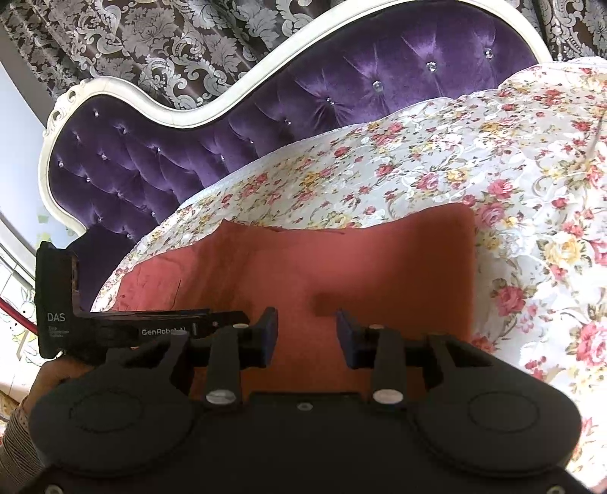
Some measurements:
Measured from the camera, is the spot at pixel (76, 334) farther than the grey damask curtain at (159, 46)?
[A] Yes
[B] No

B

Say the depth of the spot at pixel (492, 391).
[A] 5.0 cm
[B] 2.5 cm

A

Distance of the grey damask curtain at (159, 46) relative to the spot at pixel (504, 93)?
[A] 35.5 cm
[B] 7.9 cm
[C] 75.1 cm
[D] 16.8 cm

C

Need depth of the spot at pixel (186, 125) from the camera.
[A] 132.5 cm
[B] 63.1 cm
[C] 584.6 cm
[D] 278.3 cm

B

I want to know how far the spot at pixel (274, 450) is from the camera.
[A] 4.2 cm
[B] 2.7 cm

A

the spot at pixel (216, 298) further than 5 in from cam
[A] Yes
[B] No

A

